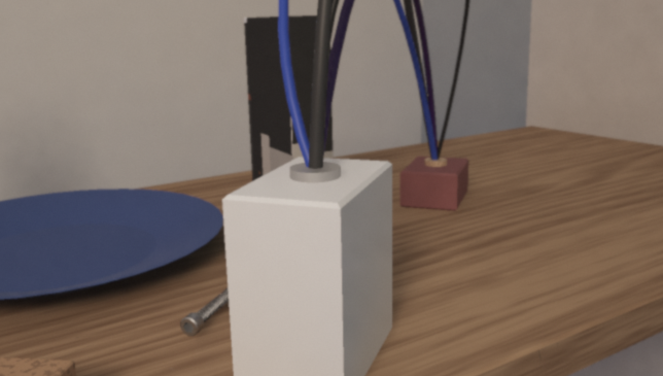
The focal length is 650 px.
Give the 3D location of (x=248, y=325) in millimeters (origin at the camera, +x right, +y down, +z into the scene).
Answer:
(-40, 67, 317)

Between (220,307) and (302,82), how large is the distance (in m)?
0.193

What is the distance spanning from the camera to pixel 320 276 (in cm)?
29.7

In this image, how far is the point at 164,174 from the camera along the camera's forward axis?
1.074 meters

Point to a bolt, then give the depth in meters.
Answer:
[199, 318], 0.392 meters

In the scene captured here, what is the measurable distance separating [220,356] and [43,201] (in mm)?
347

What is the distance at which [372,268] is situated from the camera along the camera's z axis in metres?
0.342

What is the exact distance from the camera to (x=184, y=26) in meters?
1.043

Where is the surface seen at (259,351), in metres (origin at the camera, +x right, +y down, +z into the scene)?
(-0.035, 0.080, 0.319)

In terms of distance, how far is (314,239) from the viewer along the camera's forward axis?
0.293m

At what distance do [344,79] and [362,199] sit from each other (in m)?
0.939

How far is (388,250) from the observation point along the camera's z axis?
37.4 centimetres

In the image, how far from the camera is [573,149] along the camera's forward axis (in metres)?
0.897

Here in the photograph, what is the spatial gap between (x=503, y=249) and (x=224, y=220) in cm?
29.0

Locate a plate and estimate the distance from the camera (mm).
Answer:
(45, 244), 548 mm

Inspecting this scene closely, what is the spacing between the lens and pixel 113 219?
23.85 inches
